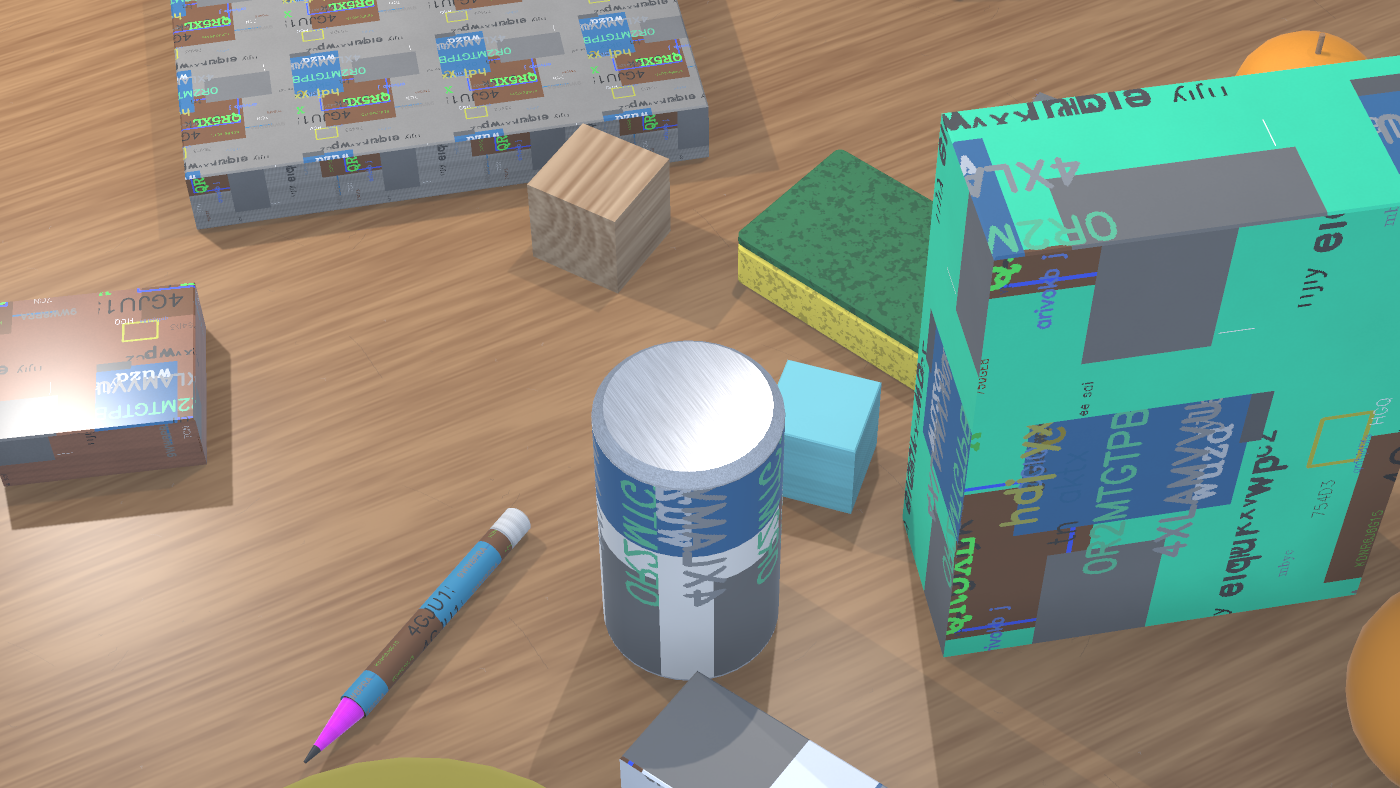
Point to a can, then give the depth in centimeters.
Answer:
(689, 507), 79.9 centimeters

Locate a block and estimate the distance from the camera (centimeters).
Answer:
(827,434), 90.9 centimeters

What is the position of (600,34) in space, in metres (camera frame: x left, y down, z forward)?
(0.045, -0.161, 1.070)

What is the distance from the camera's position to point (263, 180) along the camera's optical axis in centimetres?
102.1

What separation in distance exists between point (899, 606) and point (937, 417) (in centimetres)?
9.7

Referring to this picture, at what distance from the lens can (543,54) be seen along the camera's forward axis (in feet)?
3.48

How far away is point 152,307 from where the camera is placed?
968mm

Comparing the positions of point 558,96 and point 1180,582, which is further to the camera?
point 558,96

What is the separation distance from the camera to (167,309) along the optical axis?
0.97m

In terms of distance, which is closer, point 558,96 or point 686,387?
point 686,387

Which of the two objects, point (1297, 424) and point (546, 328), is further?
point (546, 328)

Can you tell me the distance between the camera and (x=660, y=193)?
1.01 meters

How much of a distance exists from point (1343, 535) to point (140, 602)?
0.45m

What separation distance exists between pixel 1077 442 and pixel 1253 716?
0.14 metres

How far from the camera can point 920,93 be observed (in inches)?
42.93

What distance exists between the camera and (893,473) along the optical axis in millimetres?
946

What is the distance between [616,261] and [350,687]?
0.738 ft

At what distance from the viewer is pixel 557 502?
3.077 feet

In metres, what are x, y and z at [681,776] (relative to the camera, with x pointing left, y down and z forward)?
(0.006, 0.130, 0.814)
